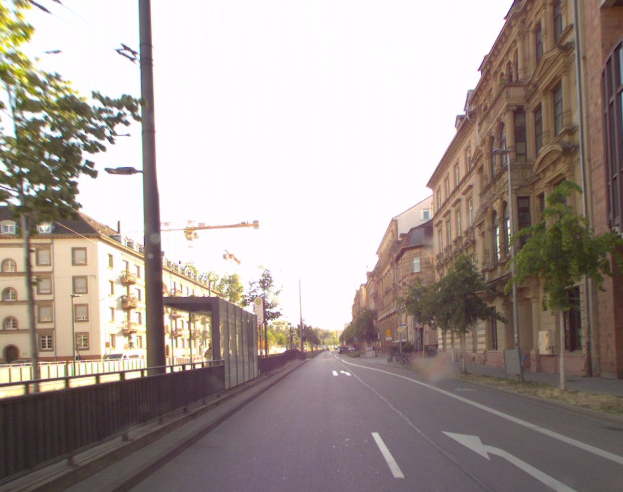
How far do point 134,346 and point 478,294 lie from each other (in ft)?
160

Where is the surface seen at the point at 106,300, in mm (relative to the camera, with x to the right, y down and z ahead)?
(-23868, 6479, 55866)

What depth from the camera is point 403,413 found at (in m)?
10.4

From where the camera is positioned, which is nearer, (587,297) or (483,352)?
(587,297)

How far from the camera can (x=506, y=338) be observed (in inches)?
987

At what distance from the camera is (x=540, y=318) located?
21402 mm

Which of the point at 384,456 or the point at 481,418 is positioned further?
the point at 481,418

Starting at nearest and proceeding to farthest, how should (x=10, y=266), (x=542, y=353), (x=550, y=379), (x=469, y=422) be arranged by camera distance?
(x=469, y=422)
(x=550, y=379)
(x=542, y=353)
(x=10, y=266)

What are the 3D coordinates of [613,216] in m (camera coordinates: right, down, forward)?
(9.06, -0.79, 14.66)

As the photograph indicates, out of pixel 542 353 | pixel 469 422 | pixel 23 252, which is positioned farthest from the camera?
pixel 542 353

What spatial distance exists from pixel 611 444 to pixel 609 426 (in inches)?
84.1

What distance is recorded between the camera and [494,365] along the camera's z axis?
27044 millimetres

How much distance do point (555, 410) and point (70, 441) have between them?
34.9ft

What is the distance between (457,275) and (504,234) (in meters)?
3.29

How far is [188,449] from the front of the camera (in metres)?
6.87

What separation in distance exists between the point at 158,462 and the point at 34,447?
1793mm

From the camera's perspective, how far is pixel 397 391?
1568 cm

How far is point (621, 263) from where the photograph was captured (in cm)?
1349

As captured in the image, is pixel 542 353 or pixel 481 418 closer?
pixel 481 418

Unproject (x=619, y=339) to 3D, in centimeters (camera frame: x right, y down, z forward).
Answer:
(1061, 319, 1599)

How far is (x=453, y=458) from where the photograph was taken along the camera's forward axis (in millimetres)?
5942

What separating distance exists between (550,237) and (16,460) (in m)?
13.0

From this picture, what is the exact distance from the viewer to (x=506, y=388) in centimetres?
1542
